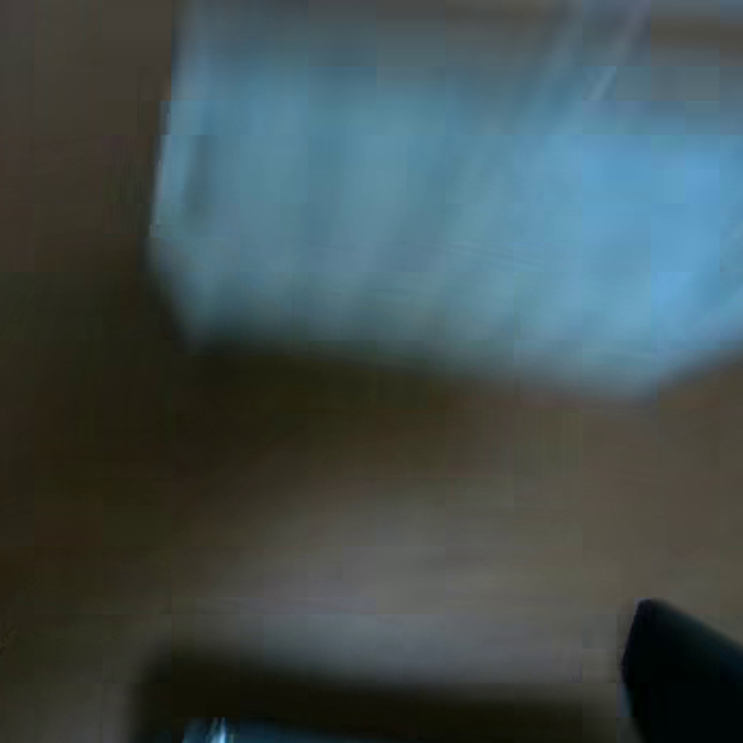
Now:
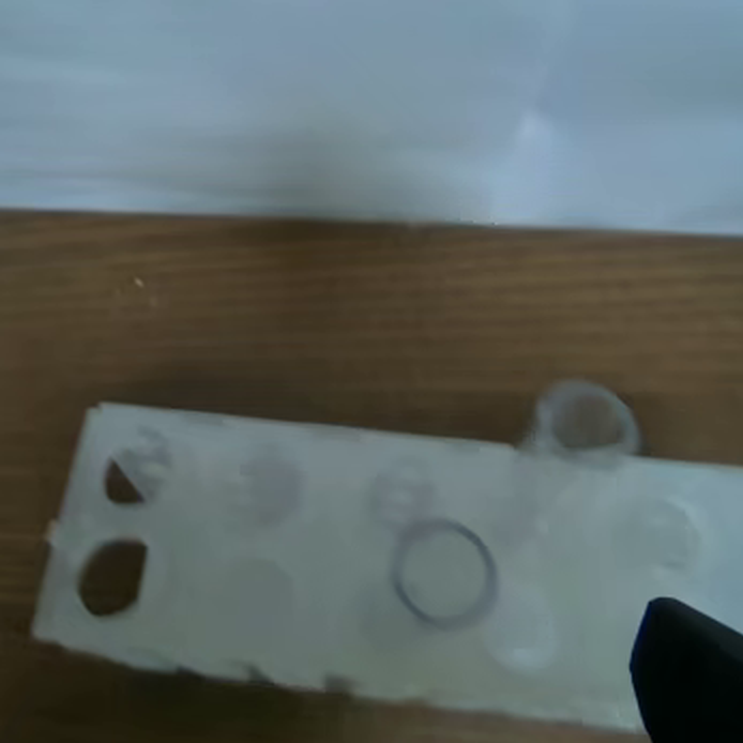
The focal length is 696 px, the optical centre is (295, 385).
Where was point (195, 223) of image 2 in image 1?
out of view
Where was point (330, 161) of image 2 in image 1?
out of view
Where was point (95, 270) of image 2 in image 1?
out of view
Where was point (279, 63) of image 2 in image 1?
out of view
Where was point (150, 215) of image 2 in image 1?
out of view
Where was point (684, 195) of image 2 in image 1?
out of view
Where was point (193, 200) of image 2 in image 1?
out of view
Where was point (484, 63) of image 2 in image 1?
out of view
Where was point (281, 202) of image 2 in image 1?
out of view
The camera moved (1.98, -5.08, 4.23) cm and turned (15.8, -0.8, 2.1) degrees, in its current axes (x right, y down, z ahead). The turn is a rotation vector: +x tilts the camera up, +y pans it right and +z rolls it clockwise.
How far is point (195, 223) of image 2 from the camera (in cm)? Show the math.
Same point in image 1: out of view, so can't triangulate
Estimated depth ≈ 30.4 cm
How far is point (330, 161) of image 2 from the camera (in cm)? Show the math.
Same point in image 1: out of view, so can't triangulate
Estimated depth ≈ 27.2 cm
